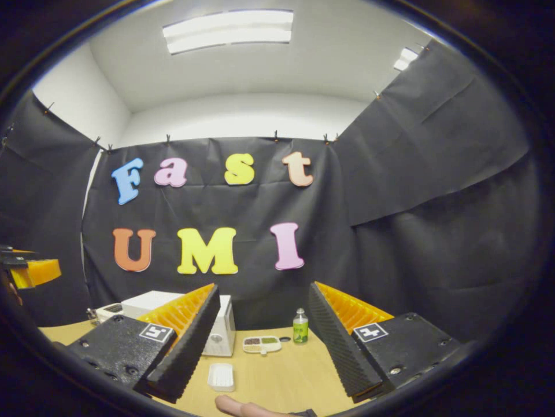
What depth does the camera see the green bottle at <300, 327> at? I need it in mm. 605 mm
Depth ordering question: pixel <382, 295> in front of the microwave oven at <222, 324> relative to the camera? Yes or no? no
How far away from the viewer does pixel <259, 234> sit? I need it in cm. 104.6 cm
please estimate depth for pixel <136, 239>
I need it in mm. 855 mm
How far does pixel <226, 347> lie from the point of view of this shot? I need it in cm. 48.1 cm
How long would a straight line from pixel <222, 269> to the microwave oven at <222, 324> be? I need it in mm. 452 mm
